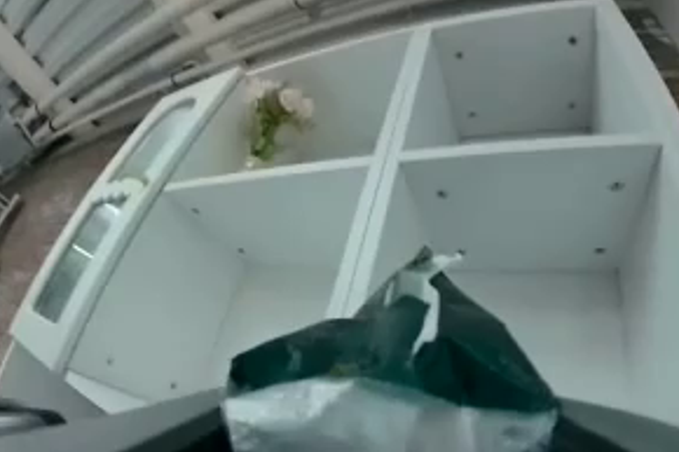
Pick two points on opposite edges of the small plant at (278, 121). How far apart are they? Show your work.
Actual size ≈ 12.4 cm
Edge pixels: (252, 123), (313, 120)
Size in pixels = √((313 - 252)² + (123 - 120)²) = 61 px
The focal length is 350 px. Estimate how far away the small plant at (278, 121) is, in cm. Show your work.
Distance = focal length · actual size / size in pixels = 350 · 12.4 / 61 = 71.1 cm
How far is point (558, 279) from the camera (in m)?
0.49
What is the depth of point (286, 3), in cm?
126.4
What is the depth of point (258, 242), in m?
0.62
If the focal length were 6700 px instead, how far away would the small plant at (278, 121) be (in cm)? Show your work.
Distance = focal length · actual size / size in pixels = 6700 · 12.4 / 61 = 1362.0 cm
